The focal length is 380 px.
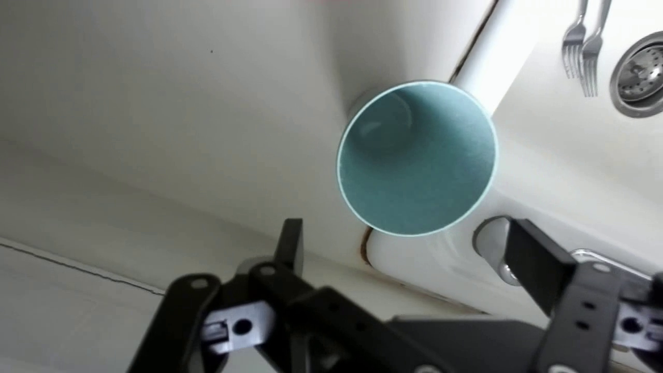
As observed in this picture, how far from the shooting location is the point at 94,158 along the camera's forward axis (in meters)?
0.321

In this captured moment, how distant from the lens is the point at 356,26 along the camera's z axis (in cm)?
29.3

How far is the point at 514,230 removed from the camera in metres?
0.155

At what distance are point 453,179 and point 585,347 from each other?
0.171 meters

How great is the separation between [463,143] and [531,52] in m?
0.132

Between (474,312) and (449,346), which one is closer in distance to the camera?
(449,346)

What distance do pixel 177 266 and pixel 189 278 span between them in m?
0.209

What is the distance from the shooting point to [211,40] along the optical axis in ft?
0.955

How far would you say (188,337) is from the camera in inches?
3.44

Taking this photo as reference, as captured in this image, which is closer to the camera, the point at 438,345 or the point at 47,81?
the point at 438,345

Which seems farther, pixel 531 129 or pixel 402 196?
pixel 531 129

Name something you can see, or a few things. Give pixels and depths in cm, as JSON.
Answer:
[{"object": "drain", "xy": [642, 73], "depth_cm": 31.6}, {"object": "cup", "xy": [419, 160], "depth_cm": 28.8}]

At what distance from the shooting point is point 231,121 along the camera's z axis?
0.315 meters

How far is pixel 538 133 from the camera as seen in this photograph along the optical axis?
33.6 centimetres

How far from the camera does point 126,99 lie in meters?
0.304

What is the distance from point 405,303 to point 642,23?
0.307 m

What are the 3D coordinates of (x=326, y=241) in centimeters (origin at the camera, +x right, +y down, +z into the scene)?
(-0.8, 5.0, 36.3)

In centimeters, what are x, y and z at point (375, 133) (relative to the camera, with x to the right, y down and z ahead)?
(3.5, -4.7, 32.0)
